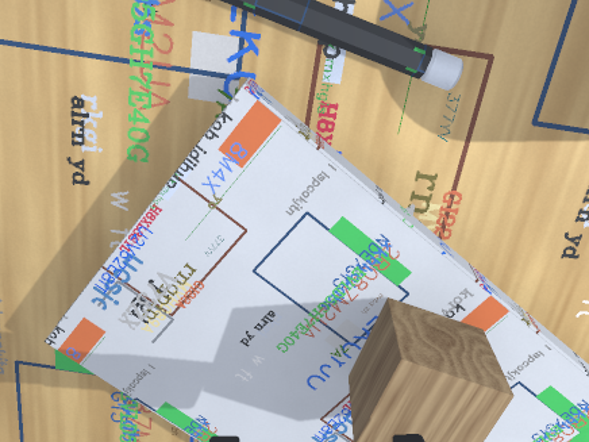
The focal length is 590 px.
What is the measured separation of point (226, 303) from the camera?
0.20 meters

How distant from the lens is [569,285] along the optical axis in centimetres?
21.1

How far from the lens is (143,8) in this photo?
18.1cm

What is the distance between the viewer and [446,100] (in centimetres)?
18.8

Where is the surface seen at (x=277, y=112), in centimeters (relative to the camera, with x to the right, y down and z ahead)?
(-0.5, -3.2, 17.9)

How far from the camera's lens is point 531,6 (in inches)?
6.99

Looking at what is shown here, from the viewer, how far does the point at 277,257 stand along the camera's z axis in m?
0.20

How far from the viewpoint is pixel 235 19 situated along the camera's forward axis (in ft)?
0.59

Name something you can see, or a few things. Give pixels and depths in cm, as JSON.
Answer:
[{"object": "block", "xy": [426, 385], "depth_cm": 17.1}, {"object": "pencil", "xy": [305, 15], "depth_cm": 17.2}, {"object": "book", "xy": [292, 316], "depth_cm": 20.4}]

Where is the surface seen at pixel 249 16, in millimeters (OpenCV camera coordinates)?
(-14, -61, 181)

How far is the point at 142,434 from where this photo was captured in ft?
0.80
